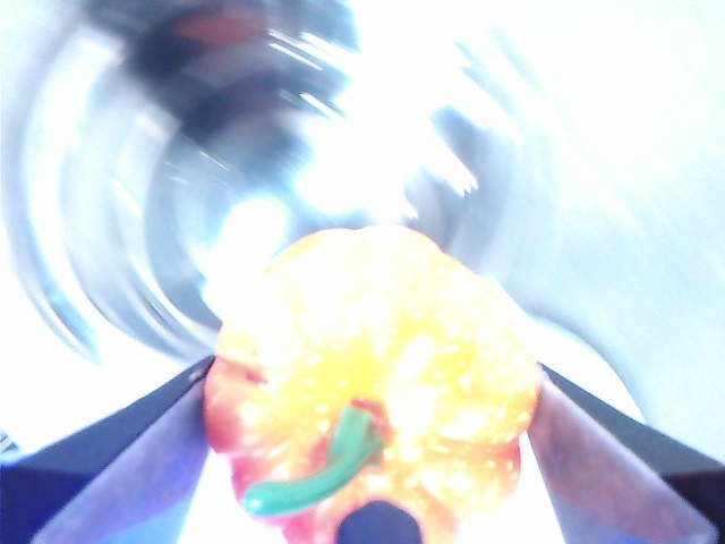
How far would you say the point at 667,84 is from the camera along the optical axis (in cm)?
38.2

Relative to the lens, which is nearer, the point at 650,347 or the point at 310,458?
the point at 310,458

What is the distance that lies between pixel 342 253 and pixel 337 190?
0.257 metres

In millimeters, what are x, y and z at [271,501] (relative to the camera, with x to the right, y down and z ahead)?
(-16, 38, 84)

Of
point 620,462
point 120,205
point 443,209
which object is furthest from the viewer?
point 443,209

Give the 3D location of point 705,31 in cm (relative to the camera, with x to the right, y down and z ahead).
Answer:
(25.4, -18.3, 38.8)

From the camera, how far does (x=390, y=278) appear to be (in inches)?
3.72

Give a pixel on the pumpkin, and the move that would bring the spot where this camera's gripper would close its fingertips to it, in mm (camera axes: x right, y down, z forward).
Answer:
(375,391), offset (1, -4, -42)

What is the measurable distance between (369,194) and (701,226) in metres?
0.245

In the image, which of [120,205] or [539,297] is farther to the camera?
[539,297]

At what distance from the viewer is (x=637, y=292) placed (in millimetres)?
369

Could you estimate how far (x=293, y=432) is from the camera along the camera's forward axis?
0.091 meters

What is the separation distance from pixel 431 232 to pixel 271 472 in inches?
11.11

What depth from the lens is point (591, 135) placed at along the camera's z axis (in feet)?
1.229

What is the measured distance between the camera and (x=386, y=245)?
10.2 centimetres

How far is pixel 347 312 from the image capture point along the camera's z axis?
91mm

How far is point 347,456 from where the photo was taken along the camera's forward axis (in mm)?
89

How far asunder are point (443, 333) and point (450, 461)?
0.023 meters
